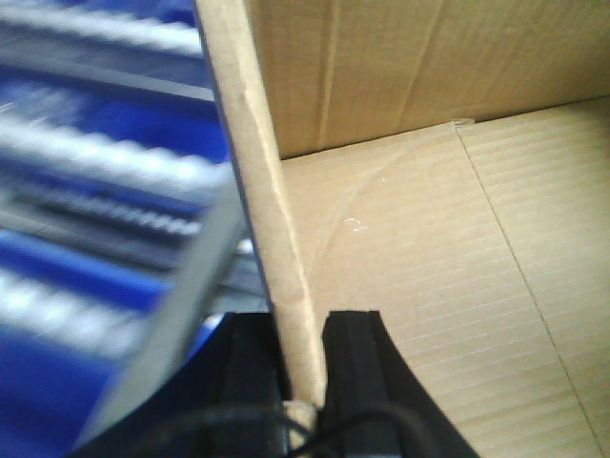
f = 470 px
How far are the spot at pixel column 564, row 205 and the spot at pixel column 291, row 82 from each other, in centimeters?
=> 20.5 cm
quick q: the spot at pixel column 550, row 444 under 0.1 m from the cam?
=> no
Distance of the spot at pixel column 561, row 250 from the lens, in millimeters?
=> 307 mm
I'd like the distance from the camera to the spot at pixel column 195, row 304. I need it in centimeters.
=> 38.0 cm
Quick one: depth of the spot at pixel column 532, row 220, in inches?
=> 12.4 in
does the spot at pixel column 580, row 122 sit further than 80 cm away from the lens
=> no
